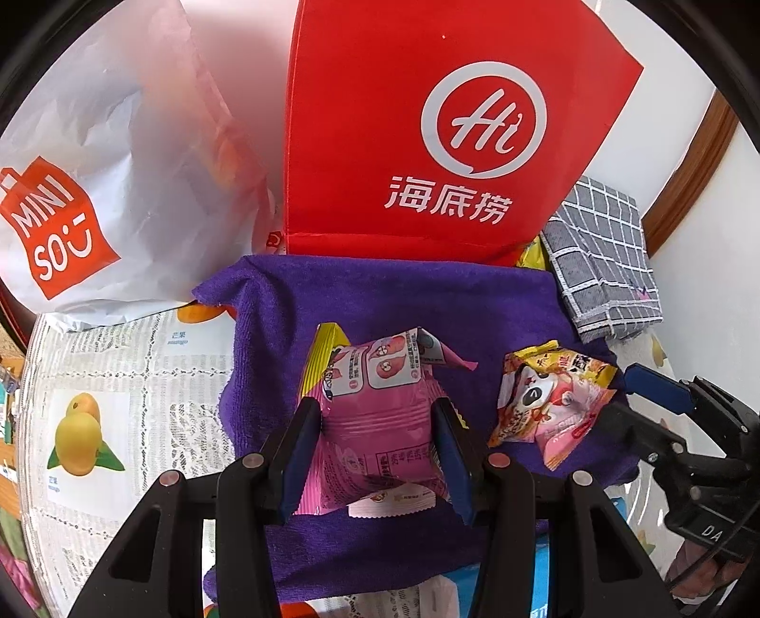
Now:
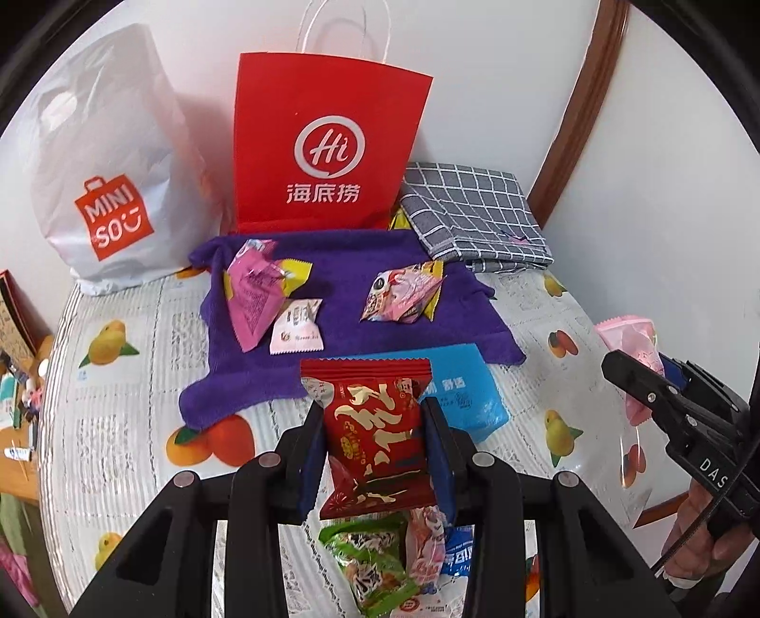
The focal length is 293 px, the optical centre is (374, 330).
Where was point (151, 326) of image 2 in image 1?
[137, 419]
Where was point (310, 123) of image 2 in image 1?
[466, 66]
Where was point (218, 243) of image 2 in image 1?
[247, 275]
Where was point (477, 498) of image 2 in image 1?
on the gripper
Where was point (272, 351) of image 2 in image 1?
[354, 513]
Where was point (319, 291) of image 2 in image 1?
hidden
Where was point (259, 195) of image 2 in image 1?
[334, 188]
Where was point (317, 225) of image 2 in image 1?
[426, 250]
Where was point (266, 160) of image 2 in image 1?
[360, 120]
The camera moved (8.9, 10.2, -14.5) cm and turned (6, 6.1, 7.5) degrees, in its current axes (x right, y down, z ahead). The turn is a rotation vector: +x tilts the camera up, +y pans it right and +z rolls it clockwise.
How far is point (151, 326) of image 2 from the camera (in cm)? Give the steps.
Match in image 1: (137, 419)
Lens distortion: too large to triangulate
Depth by eye ≈ 26.3 cm
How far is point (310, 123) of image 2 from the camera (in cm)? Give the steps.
Match in image 1: (466, 66)
Lens distortion: too large to triangulate
Depth by eye ≈ 25.8 cm
